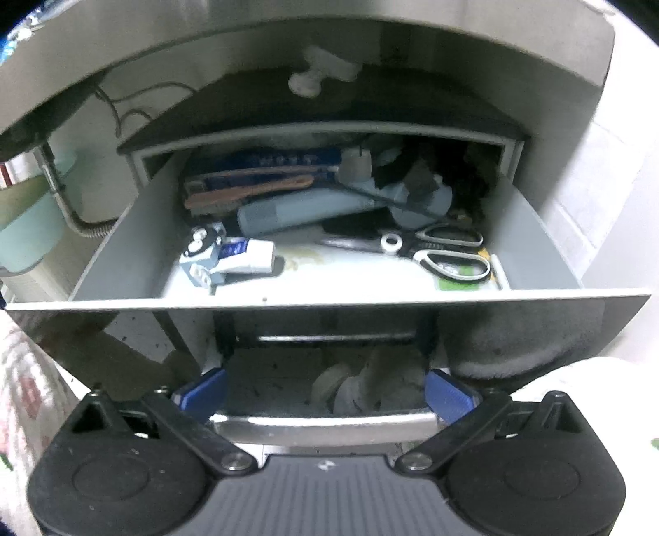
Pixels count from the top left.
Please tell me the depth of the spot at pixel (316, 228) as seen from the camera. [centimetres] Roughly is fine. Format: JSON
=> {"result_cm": 37}
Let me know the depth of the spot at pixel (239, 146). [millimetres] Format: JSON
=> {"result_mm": 380}
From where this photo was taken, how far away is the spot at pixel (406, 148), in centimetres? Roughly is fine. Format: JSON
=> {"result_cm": 33}
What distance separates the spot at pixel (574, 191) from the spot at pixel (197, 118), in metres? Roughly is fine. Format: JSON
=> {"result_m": 0.43}
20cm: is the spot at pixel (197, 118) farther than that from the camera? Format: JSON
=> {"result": true}
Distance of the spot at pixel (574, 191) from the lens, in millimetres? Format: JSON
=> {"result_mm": 225}
